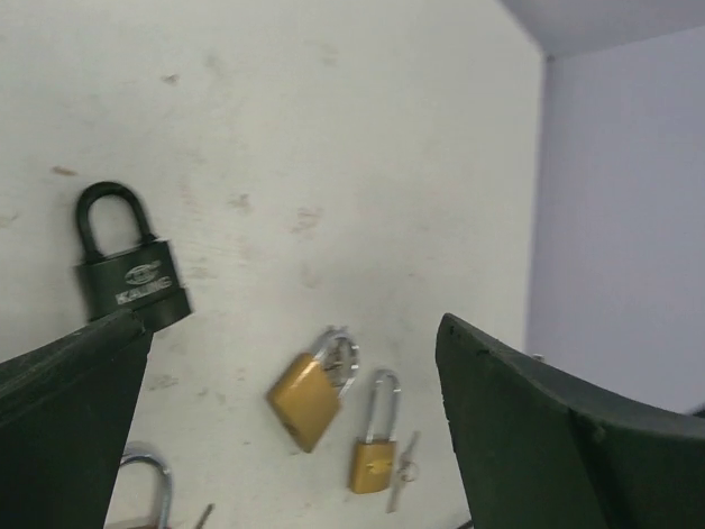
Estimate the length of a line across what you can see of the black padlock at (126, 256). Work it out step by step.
Physical size ≈ 5.0 cm
Endpoints: (77, 275), (165, 242)
Apparent size = √((165 − 77)² + (275 − 242)²) = 94 px
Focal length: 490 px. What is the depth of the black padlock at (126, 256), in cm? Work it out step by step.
Distance from the camera = focal length × physical size / apparent size = 490 × 5.0 / 94 = 26.1 cm
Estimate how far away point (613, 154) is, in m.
0.76
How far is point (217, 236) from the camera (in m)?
0.34
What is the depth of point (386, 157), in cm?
48.0
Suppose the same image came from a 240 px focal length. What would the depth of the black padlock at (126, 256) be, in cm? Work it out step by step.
Distance from the camera = focal length × physical size / apparent size = 240 × 5.0 / 94 = 12.8 cm
